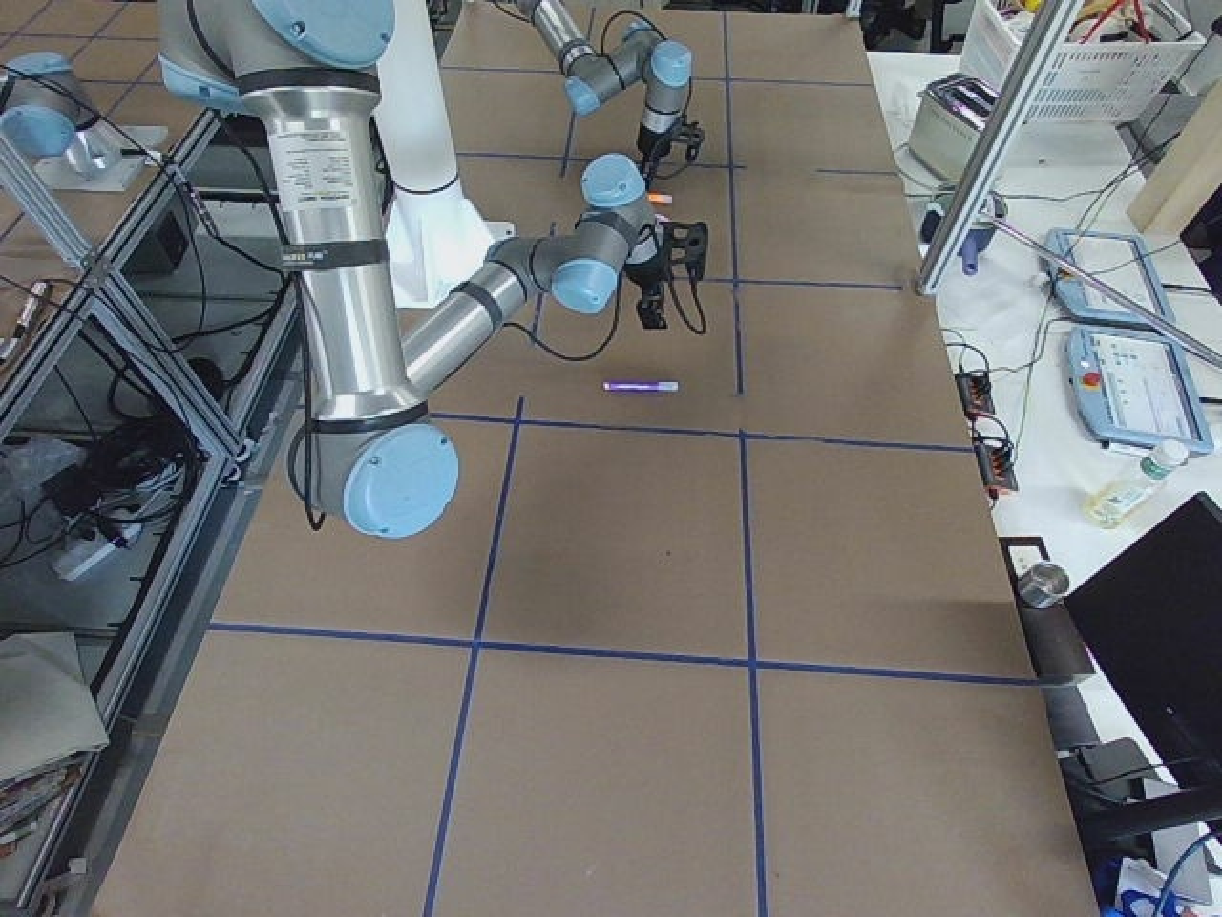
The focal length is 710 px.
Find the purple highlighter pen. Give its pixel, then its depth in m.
(613, 384), 1.292 m
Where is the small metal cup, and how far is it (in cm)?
(1043, 585), 108.5 cm
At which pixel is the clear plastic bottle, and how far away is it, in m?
(1106, 507), 1.230 m
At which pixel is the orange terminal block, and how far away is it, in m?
(993, 457), 1.287 m
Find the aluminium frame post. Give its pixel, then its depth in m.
(1056, 29), 1.014 m
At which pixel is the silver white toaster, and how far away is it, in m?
(951, 113), 1.741 m
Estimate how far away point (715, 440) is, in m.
1.23
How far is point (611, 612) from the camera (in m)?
1.05
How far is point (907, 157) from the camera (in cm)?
188.8
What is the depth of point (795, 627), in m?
1.04
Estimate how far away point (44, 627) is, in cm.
177.6
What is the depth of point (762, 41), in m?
2.06
